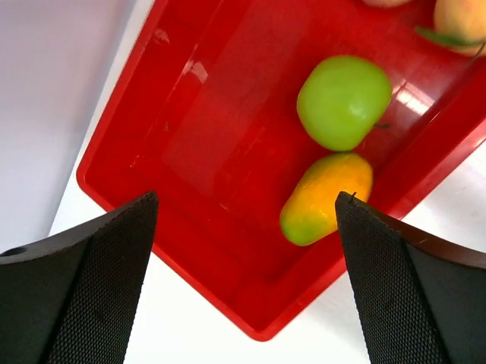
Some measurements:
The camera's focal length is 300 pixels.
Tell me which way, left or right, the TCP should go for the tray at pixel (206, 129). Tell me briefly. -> From what I can see, left.
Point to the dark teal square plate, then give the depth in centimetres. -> No dark teal square plate in view, so I can't say.
